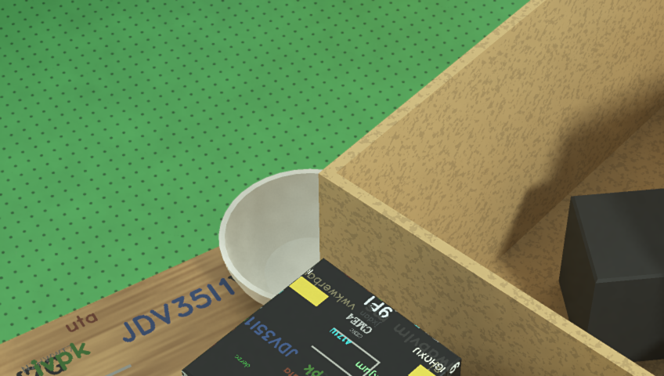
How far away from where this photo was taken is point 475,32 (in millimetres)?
2102

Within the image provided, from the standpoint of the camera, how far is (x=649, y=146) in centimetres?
94.8

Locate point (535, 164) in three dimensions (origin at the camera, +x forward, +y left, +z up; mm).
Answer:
(867, -104, 12)

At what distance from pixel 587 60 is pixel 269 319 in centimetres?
30.2

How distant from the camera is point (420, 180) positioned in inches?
30.40

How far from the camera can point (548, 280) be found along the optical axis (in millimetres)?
882

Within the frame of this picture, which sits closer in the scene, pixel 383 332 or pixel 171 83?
pixel 383 332

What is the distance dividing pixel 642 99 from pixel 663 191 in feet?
0.39

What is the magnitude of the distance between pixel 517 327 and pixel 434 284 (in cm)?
4.2

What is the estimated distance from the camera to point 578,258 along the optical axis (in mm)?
829

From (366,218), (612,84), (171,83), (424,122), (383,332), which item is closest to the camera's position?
(383,332)

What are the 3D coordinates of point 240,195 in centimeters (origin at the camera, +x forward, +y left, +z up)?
(88.3, 4.7, -0.4)

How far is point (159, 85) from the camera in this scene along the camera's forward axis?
2.04m

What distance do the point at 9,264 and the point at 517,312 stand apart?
1.26 metres

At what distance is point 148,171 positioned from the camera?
1942mm

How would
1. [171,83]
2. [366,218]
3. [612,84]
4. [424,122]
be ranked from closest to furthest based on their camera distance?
[366,218] < [424,122] < [612,84] < [171,83]

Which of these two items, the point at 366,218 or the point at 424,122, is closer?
the point at 366,218

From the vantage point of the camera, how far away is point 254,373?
600 millimetres

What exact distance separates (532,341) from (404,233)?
0.221 feet

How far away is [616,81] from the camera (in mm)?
896

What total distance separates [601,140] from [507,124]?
124mm

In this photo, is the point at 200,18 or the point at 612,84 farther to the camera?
the point at 200,18

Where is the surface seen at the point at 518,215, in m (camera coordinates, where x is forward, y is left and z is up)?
(0.884, -0.097, -0.014)
